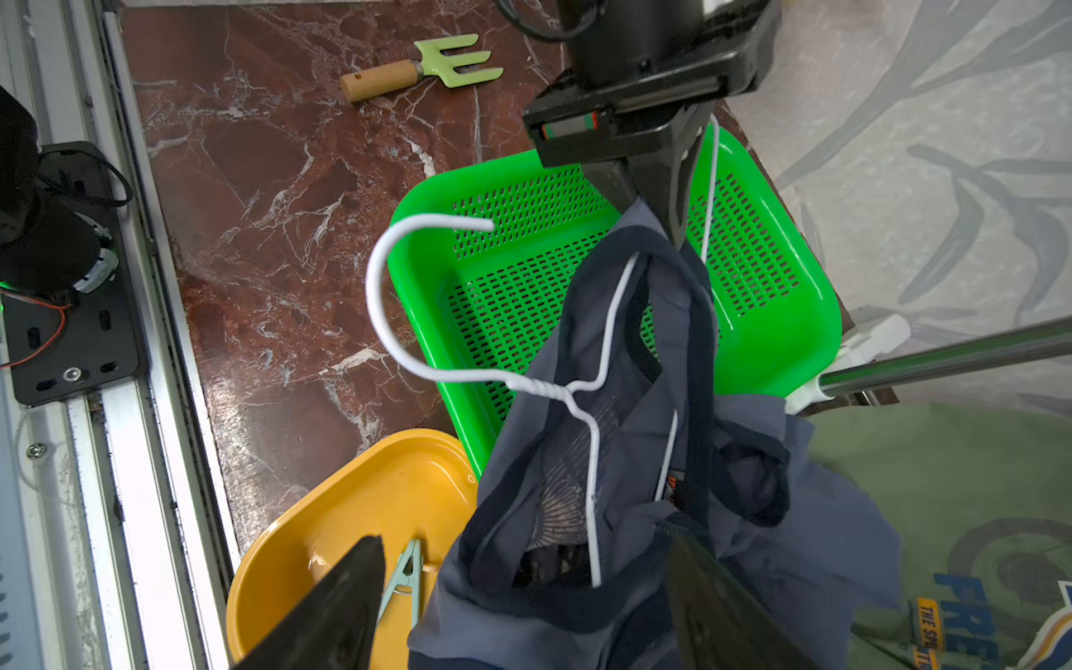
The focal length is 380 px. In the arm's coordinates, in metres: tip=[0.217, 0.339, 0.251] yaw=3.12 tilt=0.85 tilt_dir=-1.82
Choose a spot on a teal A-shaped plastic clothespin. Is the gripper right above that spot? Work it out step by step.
Teal A-shaped plastic clothespin: pixel (406, 573)
Going straight down, the gripper lands at: (471, 517)
Gap right in the picture ~ -0.034 m
Gap up in the picture ~ -0.043 m
Picture right, in the arm's axes = (cos(yaw), sin(yaw)) = (cos(3.12), sin(3.12)) = (-1.000, 0.022)
Picture up, in the arm's axes = (-sin(yaw), cos(yaw)) = (-0.022, -1.000)
Move = gap right * picture right + gap up * picture up = -0.034 * (-1.000, 0.022) + (-0.043) * (-0.022, -1.000) = (0.035, 0.042) m
Goal = tip + move = (0.217, 0.339) + (0.035, 0.042) = (0.252, 0.381) m
Distance to move = sqrt(0.035**2 + 0.042**2) = 0.055 m
Lined up (within 0.02 m)? 0.055 >= 0.02, so no
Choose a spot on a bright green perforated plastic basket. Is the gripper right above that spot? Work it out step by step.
Bright green perforated plastic basket: pixel (813, 325)
Going straight down, the gripper lands at: (471, 517)
Gap right in the picture ~ 0.323 m
Gap up in the picture ~ 0.153 m
Picture right, in the arm's axes = (cos(yaw), sin(yaw)) = (cos(3.12), sin(3.12)) = (-1.000, 0.022)
Picture up, in the arm's axes = (-sin(yaw), cos(yaw)) = (-0.022, -1.000)
Move = gap right * picture right + gap up * picture up = 0.323 * (-1.000, 0.022) + 0.153 * (-0.022, -1.000) = (-0.326, -0.146) m
Goal = tip + move = (0.217, 0.339) + (-0.326, -0.146) = (-0.109, 0.193) m
Distance to move = sqrt((-0.326)**2 + (-0.146)**2) = 0.357 m
Lined up (within 0.02 m)? 0.357 >= 0.02, so no
